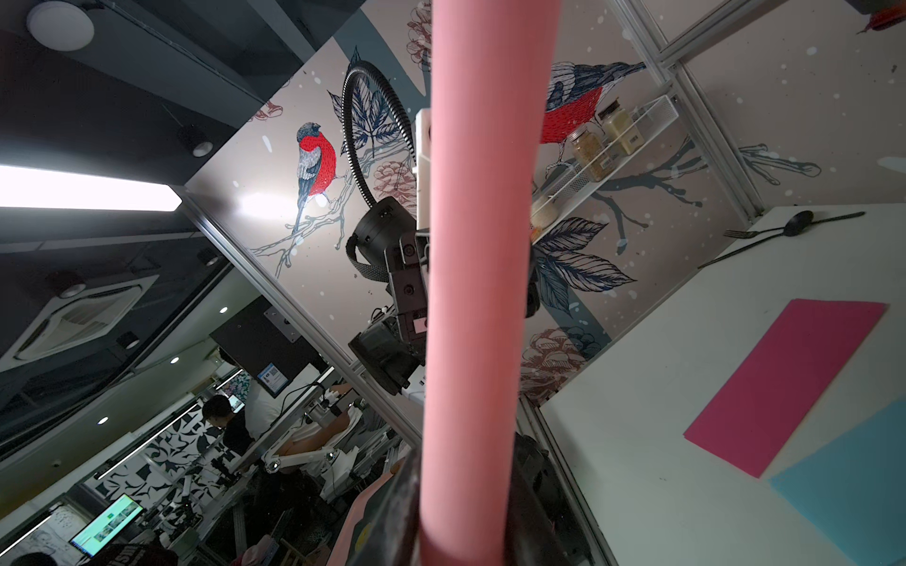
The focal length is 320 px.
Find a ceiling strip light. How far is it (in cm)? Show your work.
Pixel: (82, 189)
Endpoints: (89, 209), (91, 175)
Apparent size = √((91 - 89)² + (209 - 175)²) = 34 px
True size ≈ 5.5 cm
Depth = focal length · true size / apparent size = 320 · 5.5 / 34 = 51.8 cm
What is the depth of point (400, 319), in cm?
21.2
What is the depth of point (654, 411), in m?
0.568
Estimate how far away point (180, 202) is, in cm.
66.2
